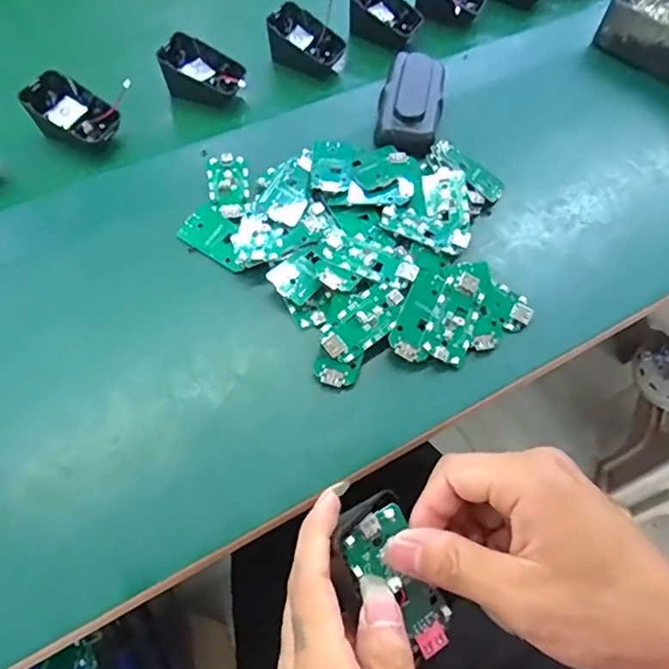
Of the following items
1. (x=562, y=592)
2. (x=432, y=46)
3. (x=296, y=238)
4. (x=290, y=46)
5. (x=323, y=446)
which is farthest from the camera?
(x=432, y=46)

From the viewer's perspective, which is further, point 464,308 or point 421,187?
point 421,187

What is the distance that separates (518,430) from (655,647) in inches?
36.36

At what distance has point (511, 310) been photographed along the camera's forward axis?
39.2 cm

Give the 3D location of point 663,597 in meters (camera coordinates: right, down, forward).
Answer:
(0.124, 0.099, 0.208)

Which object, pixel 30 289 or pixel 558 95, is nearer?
pixel 30 289

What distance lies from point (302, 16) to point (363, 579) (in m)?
0.490

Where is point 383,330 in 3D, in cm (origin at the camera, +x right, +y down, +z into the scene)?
(3.2, -0.3, 36.7)

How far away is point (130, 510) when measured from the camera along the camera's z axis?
324 mm

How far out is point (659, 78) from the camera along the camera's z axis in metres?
0.527

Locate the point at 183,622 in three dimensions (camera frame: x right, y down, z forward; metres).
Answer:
(-0.170, 0.325, 0.622)

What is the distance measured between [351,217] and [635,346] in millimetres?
967

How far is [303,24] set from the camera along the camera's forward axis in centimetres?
51.6

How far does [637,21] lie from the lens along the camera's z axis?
50.9cm

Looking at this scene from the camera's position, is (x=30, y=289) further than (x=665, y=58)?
No

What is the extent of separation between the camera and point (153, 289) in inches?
15.17

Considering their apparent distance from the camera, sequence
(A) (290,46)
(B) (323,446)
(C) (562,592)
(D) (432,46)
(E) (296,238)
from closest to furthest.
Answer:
(C) (562,592), (B) (323,446), (E) (296,238), (A) (290,46), (D) (432,46)

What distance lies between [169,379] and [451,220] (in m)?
0.233

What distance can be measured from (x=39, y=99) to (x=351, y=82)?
283 millimetres

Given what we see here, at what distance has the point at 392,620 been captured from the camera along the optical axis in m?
0.225

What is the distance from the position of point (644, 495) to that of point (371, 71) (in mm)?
837

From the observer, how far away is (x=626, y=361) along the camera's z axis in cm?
116.6

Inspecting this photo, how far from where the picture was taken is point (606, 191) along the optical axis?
1.511 ft
